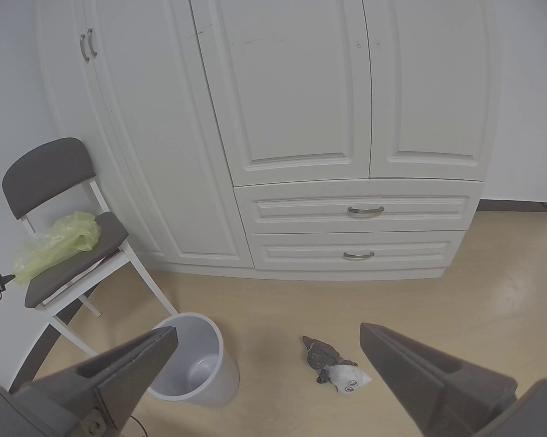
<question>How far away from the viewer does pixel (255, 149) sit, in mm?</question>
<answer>530mm</answer>
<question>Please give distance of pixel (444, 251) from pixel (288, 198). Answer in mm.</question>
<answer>618mm</answer>
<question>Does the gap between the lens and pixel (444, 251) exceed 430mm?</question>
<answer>yes</answer>
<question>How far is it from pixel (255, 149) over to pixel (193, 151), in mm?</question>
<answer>191mm</answer>
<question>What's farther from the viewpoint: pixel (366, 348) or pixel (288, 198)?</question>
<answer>pixel (288, 198)</answer>
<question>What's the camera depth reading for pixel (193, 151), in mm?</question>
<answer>555mm</answer>
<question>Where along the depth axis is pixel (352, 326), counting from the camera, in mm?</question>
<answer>603mm</answer>
